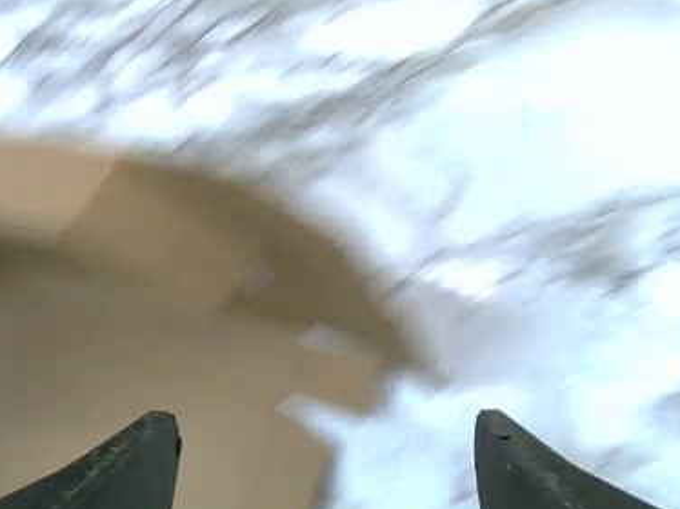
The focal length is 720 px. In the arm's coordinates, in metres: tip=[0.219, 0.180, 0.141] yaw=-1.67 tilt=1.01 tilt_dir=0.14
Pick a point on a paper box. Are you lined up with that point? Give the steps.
Paper box: pixel (57, 386)
Spot straight below the gripper: (458, 417)
Offset right in the image ≈ -0.182 m
Offset up in the image ≈ 0.015 m
Image right, in the arm's axes = (cos(yaw), sin(yaw)) = (cos(-1.67), sin(-1.67)) = (-0.099, -0.995)
Image up, in the arm's axes = (-sin(yaw), cos(yaw)) = (0.995, -0.099)
Move = offset right × image right + offset up × image up = -0.182 × (-0.099, -0.995) + 0.015 × (0.995, -0.099) = (0.033, 0.180) m
Goal = tip + move = (0.219, 0.180) + (0.033, 0.180) = (0.252, 0.360) m
Length of the move = √(0.033² + 0.180²) = 0.183 m
Lined up (within 0.02 m)? 0.183 ≥ 0.02, so no
